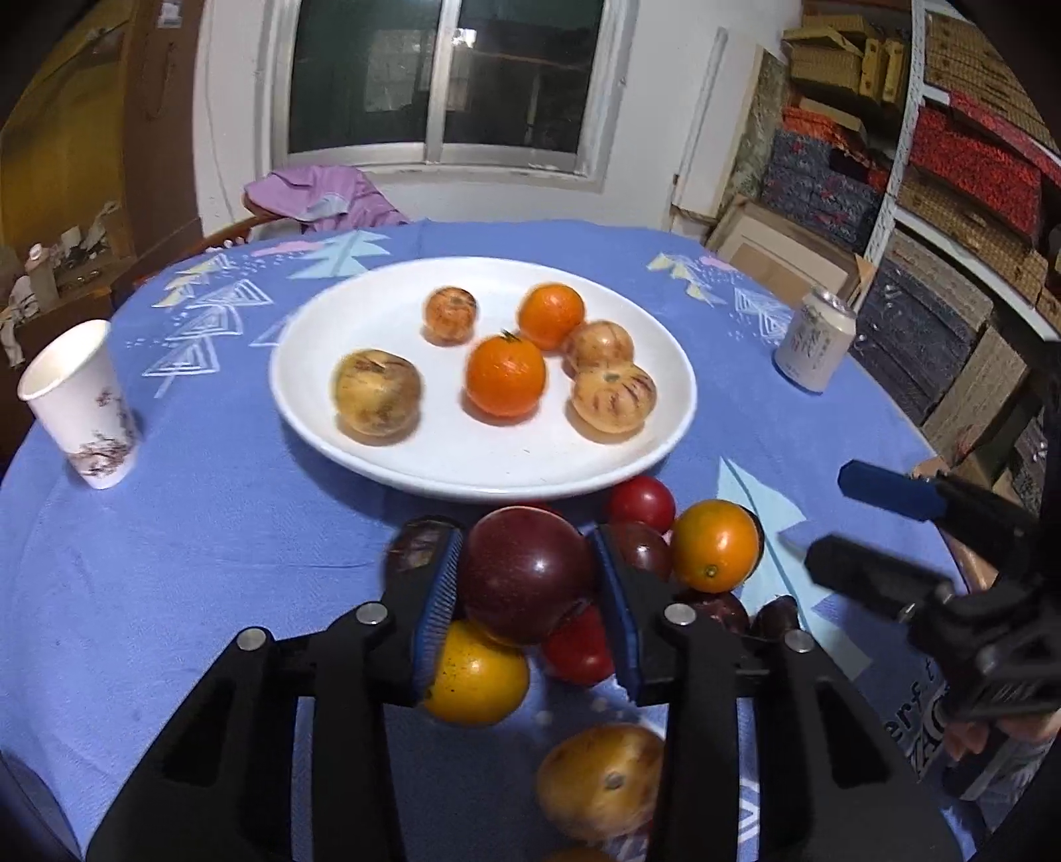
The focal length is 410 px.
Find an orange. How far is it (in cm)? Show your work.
Pixel: (550, 312)
Endpoints: (528, 294), (570, 332)
Span in pixels = sqrt((570 - 528)^2 + (332 - 294)^2) = 57 px
Physical span: about 3.7 cm
Distance from the camera = focal length * physical span / span in pixels = 410 * 3.7 / 57 = 26.6 cm
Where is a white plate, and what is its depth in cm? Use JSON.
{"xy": [455, 456], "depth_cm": 19.9}
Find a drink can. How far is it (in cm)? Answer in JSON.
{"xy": [819, 336], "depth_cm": 28.9}
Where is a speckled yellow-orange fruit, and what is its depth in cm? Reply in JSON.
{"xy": [481, 683], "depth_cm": 9.6}
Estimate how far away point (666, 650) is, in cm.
6.9
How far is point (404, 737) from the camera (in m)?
0.111
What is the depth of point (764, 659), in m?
0.064
